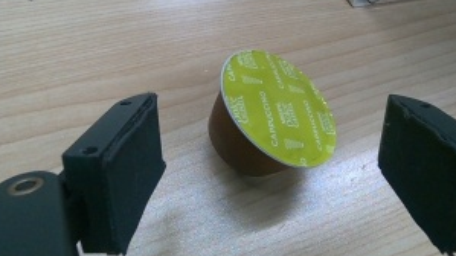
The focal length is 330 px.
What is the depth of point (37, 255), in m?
0.052
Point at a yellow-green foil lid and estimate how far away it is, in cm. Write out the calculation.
Pixel: (275, 104)
Edge pixels: (228, 59), (326, 157)
Apparent size = sqrt((326 - 228)**2 + (157 - 59)**2) = 139 px
Physical size ~ 5.2 cm
Distance from the camera = focal length * physical size / apparent size = 330 * 5.2 / 139 = 12.3 cm
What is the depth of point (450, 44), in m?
0.213
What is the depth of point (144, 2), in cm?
19.7
